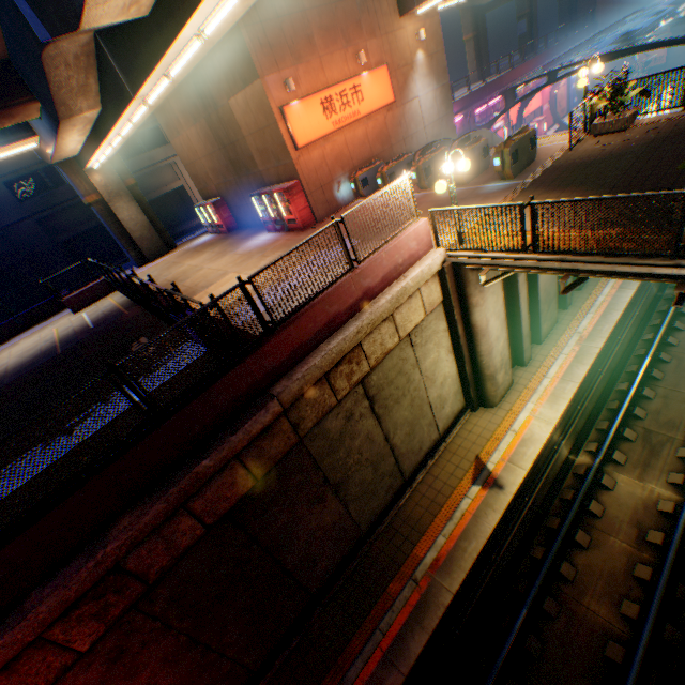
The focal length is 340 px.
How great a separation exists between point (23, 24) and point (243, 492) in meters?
12.6

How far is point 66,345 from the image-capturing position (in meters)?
15.1

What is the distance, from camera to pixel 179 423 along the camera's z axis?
5.95 metres

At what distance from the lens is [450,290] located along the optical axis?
9633 mm

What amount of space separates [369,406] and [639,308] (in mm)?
13791

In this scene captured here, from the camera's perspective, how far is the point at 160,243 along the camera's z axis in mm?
23875

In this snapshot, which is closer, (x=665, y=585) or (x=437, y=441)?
(x=665, y=585)

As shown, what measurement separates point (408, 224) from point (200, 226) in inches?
1155

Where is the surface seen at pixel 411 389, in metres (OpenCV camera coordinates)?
(2.03, 1.37, 10.05)

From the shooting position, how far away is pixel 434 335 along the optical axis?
1016 cm

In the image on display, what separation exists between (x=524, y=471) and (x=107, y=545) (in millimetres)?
10303

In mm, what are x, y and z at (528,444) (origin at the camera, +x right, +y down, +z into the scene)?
(5841, 3215, 10773)

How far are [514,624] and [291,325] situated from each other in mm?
8952

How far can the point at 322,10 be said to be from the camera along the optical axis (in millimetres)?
14125

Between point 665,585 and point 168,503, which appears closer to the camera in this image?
point 168,503

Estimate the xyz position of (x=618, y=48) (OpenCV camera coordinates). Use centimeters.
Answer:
(3211, -3423, 3991)

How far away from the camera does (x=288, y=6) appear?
13219mm

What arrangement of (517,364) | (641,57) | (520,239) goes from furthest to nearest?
(641,57) → (517,364) → (520,239)

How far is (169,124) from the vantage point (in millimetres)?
20500

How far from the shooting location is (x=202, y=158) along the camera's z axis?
20250 millimetres

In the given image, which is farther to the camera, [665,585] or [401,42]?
[401,42]

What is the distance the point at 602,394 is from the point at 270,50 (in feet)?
59.4

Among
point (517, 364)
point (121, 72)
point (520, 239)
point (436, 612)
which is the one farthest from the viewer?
point (517, 364)
